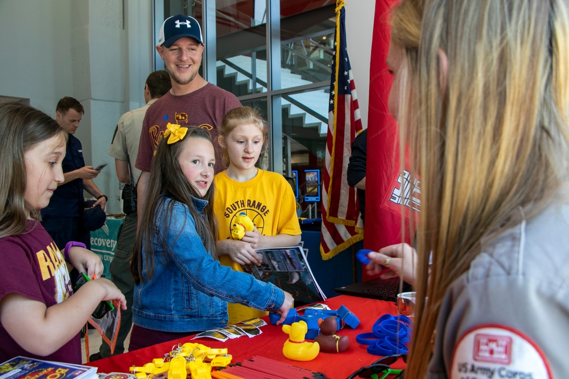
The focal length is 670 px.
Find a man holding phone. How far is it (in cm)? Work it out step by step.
Location: (72, 184)
Endpoints: (72, 278), (74, 99)
Size in the image = sqrt((74 - 72)**2 + (278 - 99)**2) = 179 px
True size ~ 115.4 cm
Distance from the camera = focal length * true size / size in the image = 670 * 115.4 / 179 = 431.9 cm
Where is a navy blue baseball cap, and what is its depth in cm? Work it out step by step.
Location: (179, 30)
Endpoints: (160, 33), (200, 27)
Size in the image = sqrt((200 - 160)**2 + (33 - 27)**2) = 40 px
True size ~ 20.7 cm
Distance from the camera = focal length * true size / size in the image = 670 * 20.7 / 40 = 346.7 cm
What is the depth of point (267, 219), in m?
2.975
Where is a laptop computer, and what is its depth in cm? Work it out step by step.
Location: (376, 289)
Endpoints: (334, 290), (411, 288)
Size in the image = sqrt((411 - 334)**2 + (290 - 288)**2) = 77 px
True size ~ 29.8 cm
Distance from the camera = focal length * true size / size in the image = 670 * 29.8 / 77 = 259.3 cm
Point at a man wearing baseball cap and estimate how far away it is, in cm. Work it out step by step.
Location: (181, 94)
Endpoints: (140, 219), (197, 21)
Size in the image = sqrt((197 - 140)**2 + (219 - 21)**2) = 206 px
True size ~ 103.1 cm
Distance from the camera = focal length * true size / size in the image = 670 * 103.1 / 206 = 335.3 cm
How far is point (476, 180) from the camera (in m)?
1.448
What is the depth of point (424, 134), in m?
1.491
